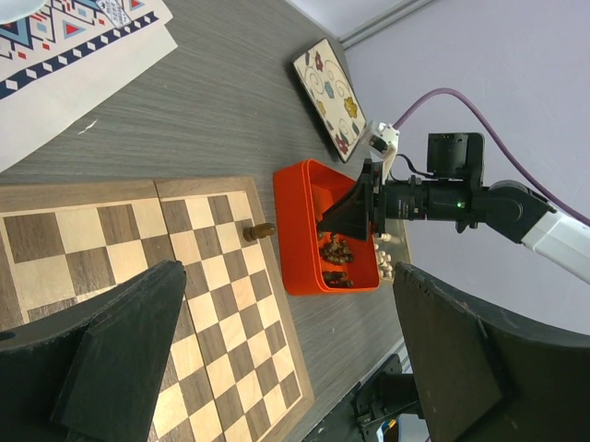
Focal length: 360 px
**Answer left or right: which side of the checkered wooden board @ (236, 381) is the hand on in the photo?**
Right.

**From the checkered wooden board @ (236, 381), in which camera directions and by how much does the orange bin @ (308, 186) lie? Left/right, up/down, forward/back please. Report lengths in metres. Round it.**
Right by 0.07 m, up by 0.20 m, forward by 0.14 m.

